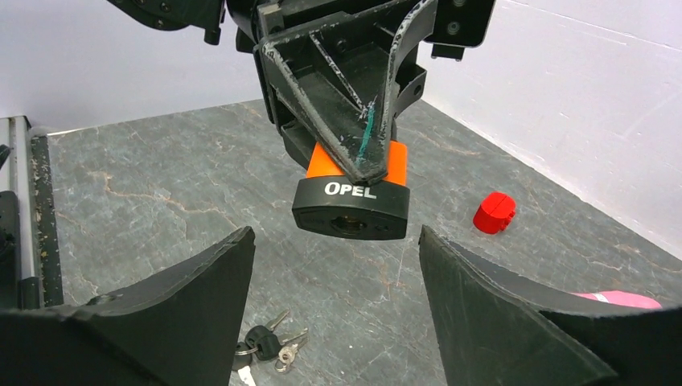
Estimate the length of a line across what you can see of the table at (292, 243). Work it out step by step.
Physical size ≈ 78.7 cm
Endpoints: (59, 243), (651, 243)
Size in pixels = 651 - 59 = 592 px
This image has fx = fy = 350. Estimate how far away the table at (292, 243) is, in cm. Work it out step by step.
Depth = focal length × physical size / size in pixels = 350 × 78.7 / 592 = 46.5 cm
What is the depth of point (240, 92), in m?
0.74
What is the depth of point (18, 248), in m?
0.37
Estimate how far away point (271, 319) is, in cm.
34.7
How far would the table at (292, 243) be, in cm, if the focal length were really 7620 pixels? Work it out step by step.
Depth = focal length × physical size / size in pixels = 7620 × 78.7 / 592 = 1013.0 cm
